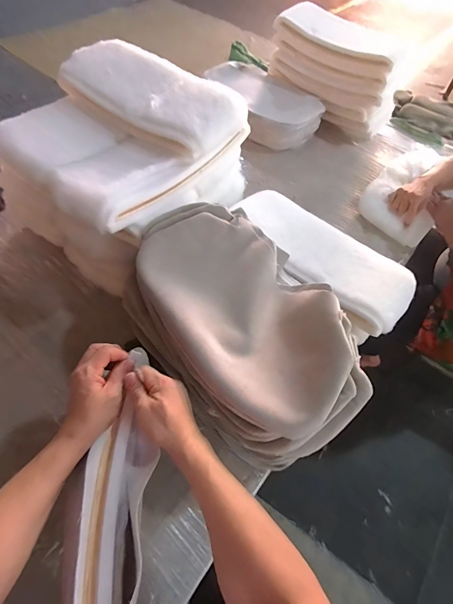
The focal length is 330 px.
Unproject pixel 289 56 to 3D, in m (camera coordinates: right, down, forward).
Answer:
(0.227, -0.884, 1.176)

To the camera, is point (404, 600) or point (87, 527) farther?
point (404, 600)

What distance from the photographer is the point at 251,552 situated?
0.358 metres

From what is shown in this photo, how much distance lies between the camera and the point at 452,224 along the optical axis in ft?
3.100

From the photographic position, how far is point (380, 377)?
1430 millimetres

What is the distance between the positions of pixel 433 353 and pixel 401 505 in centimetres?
60.1

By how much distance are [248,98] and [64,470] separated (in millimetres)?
1281

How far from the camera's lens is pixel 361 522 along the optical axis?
1.230 meters

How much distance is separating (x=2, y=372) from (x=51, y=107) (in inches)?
24.72

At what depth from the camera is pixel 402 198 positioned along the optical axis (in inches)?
36.32

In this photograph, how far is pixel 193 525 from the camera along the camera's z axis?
0.580 metres

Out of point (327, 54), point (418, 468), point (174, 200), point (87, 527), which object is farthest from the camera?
point (418, 468)

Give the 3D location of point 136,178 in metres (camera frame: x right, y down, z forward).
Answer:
(-0.177, -0.244, 0.646)

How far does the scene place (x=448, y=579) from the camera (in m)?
1.171

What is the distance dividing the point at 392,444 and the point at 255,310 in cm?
111.1

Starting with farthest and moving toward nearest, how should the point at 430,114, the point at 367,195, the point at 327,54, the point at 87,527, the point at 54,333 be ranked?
the point at 430,114, the point at 327,54, the point at 367,195, the point at 54,333, the point at 87,527

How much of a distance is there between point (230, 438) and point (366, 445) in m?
0.966

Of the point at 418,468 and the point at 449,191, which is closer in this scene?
the point at 449,191

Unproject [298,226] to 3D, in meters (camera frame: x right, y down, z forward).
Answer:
(0.179, -0.189, 0.819)

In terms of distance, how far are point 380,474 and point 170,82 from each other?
4.917 feet

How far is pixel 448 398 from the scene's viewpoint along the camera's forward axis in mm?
1403

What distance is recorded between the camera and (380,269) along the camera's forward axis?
0.746 metres
